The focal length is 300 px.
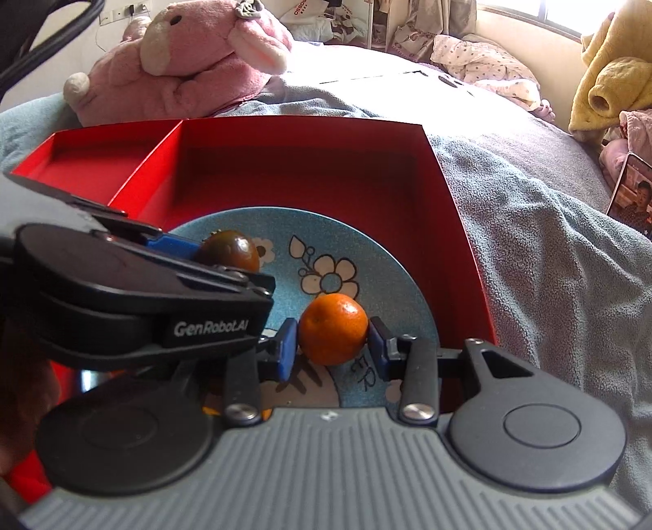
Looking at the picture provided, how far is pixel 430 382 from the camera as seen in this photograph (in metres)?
0.07

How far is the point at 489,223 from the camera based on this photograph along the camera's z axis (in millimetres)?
223

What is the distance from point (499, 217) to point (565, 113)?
1.71m

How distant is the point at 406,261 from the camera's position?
0.664 ft

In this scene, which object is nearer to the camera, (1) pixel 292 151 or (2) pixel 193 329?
(2) pixel 193 329

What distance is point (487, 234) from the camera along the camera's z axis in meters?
0.22

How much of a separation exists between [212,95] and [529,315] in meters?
0.48

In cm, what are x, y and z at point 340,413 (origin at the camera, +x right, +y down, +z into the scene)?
(0.2, 3.4, 5.7)

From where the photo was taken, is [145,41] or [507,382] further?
[145,41]

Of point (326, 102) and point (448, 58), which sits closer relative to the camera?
point (326, 102)

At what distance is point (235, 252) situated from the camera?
0.17m

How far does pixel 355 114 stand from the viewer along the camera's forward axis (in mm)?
371

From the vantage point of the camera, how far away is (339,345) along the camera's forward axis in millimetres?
129

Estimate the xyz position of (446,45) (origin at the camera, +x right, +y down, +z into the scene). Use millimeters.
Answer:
(706, -1266, 1447)

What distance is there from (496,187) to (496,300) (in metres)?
0.11

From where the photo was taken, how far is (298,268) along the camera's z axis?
0.680ft

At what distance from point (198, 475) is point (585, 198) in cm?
61.3
